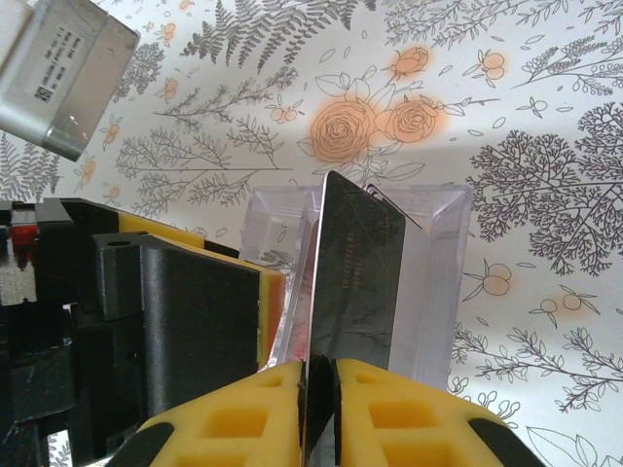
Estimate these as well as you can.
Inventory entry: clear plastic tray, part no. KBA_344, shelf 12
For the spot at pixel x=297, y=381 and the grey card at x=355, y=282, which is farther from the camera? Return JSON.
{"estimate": "grey card at x=355, y=282"}
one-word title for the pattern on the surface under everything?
Floral
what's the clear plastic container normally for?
Holding small items
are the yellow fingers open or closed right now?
They're closed on a thin, dark, flat item.
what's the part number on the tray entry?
The part number is KBA_344.
